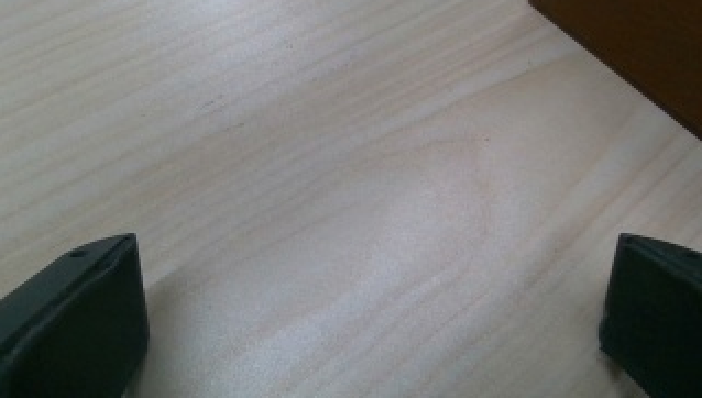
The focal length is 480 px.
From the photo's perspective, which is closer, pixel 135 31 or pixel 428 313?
pixel 428 313

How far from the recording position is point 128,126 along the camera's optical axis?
0.406 ft

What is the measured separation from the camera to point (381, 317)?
10.9 centimetres

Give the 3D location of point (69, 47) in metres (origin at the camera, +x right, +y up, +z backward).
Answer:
(-0.082, 0.044, -0.136)

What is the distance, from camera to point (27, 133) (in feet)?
0.397

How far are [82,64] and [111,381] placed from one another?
0.099m

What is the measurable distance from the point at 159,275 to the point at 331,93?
0.068 m

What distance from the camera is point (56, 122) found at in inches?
4.85

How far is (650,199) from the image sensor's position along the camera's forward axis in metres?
0.130

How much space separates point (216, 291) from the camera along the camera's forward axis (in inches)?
4.26

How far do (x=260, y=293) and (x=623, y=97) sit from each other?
11.8cm

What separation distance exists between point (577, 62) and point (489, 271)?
76mm

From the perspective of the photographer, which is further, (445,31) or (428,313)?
(445,31)

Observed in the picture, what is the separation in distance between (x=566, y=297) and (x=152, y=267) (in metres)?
0.098

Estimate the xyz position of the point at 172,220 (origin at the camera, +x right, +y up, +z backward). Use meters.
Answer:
(-0.044, -0.005, -0.115)

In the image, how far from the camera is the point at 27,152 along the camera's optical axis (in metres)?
0.118

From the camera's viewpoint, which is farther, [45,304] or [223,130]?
[223,130]

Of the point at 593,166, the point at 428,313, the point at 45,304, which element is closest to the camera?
the point at 45,304

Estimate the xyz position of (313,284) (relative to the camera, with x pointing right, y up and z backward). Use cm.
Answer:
(-0.9, -2.0, -11.1)

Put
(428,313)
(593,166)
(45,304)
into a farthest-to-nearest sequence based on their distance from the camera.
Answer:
1. (593,166)
2. (428,313)
3. (45,304)

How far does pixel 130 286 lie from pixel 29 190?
58 mm

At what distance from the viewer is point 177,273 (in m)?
0.109

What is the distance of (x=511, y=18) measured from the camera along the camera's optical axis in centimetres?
15.7
